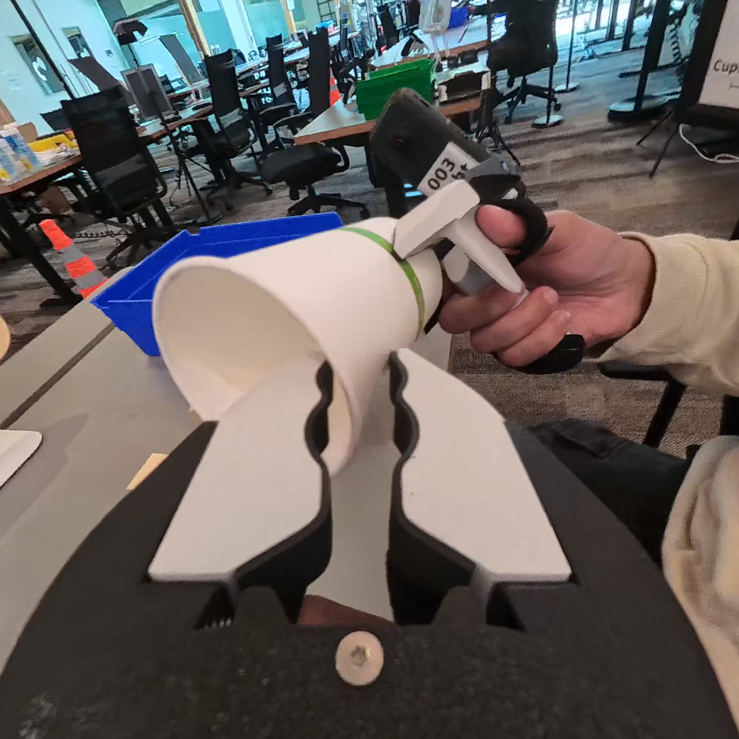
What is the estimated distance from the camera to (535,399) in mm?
1291

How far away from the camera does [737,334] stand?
279 millimetres

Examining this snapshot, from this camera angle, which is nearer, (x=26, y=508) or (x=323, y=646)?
(x=323, y=646)

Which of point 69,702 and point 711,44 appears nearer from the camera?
point 69,702

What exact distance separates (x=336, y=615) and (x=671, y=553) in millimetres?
294

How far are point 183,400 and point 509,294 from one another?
412 mm

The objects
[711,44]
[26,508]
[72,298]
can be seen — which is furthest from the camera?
[72,298]

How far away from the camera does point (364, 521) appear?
0.32 metres

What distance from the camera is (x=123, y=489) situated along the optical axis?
1.299ft

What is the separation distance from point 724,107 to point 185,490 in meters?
0.71

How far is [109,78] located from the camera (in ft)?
11.12

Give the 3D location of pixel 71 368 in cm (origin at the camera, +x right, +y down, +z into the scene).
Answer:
(-47.8, 0.1, 62.9)

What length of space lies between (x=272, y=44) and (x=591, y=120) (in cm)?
305.2

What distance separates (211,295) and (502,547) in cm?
12.2

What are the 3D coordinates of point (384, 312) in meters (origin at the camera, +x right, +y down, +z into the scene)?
(0.005, -0.019, 0.140)

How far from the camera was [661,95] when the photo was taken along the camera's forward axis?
3144 millimetres

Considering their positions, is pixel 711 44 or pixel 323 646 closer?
pixel 323 646

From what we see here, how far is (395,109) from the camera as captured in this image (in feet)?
0.86

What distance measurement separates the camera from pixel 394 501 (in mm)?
73

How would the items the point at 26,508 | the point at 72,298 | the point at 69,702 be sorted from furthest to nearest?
1. the point at 72,298
2. the point at 26,508
3. the point at 69,702

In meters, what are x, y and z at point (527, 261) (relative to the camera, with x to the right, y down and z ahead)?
(0.093, -0.063, 0.238)

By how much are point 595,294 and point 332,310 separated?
20.6 cm

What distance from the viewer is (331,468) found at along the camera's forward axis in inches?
5.52
